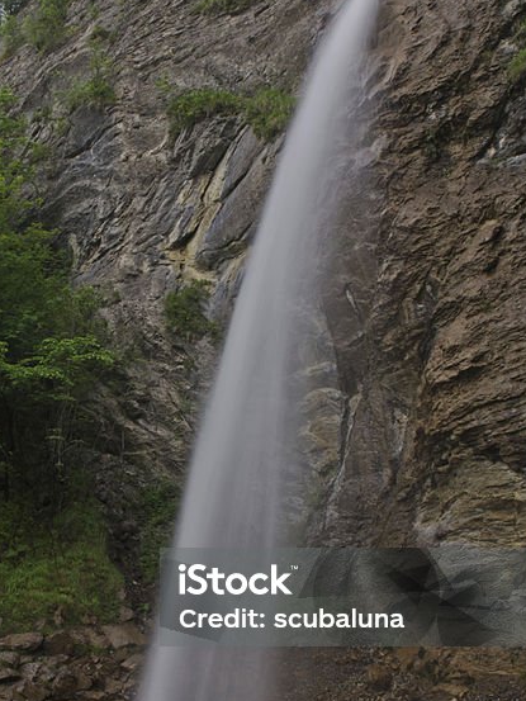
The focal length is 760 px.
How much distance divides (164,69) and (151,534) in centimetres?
1095

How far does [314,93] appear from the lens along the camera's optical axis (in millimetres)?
13948

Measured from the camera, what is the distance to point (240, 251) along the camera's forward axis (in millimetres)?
13188

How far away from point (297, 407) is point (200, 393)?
2003mm

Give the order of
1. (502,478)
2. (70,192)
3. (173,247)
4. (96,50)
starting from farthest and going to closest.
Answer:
(96,50) > (70,192) > (173,247) > (502,478)

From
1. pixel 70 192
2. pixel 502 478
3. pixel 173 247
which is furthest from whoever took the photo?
pixel 70 192

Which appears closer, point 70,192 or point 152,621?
point 152,621

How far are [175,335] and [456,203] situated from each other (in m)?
5.05

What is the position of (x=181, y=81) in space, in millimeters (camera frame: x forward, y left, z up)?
(16966, 1822, 5908)

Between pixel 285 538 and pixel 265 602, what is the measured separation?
3.06ft

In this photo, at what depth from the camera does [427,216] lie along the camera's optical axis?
435 inches

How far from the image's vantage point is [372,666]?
9370 millimetres

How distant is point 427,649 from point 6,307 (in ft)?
27.4

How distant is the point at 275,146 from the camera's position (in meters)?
13.8

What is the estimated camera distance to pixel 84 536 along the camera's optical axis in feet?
37.4

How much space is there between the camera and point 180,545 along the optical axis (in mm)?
10932

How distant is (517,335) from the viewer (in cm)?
967

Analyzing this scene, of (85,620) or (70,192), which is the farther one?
(70,192)

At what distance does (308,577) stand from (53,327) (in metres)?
6.38

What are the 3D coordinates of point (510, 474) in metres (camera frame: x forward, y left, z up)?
(9.35, -2.93, -1.50)

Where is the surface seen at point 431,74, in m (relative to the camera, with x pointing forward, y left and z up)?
(12.01, -2.52, 4.17)

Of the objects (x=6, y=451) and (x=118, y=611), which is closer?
(x=118, y=611)

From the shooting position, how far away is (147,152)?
1621cm
